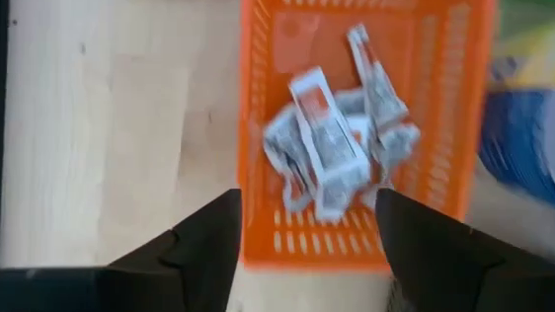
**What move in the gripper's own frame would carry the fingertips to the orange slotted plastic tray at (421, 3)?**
0.071 m right, 0.069 m up and 0.102 m forward.

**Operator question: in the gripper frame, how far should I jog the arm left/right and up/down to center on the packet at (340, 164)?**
0.026 m right and 0.021 m down.

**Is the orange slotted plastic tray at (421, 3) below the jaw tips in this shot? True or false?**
False.

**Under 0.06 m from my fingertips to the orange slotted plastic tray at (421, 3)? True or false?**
False.

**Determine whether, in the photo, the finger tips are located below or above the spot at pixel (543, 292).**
Above.

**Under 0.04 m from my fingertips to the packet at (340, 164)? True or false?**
False.

